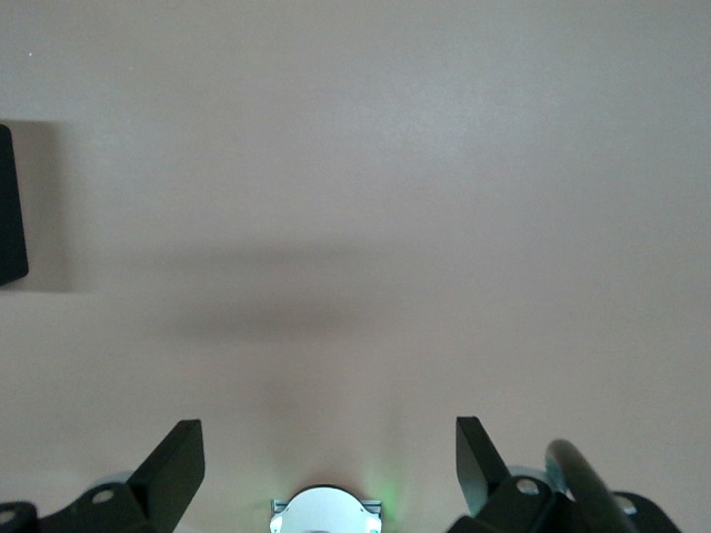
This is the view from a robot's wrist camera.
The spot at pixel (x=230, y=103) is it farther from camera than the spot at pixel (x=223, y=493)? True or false? False.
Q: distance between the spot at pixel (x=399, y=163) and the spot at pixel (x=622, y=461)? 0.597 metres.
What's the z-distance of the spot at pixel (x=399, y=163) from the camera? 0.599 metres.
Say the depth of the spot at pixel (x=622, y=461). 0.690 metres.
Find the depth of the spot at pixel (x=596, y=235). 0.612 metres.
